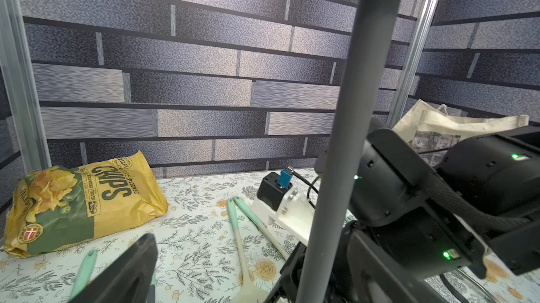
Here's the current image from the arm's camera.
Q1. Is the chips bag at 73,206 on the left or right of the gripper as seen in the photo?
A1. left

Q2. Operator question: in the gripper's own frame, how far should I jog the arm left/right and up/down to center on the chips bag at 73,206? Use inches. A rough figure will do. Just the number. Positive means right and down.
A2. [-13, 8]

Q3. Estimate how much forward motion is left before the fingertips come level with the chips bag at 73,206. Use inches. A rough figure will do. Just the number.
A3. 8

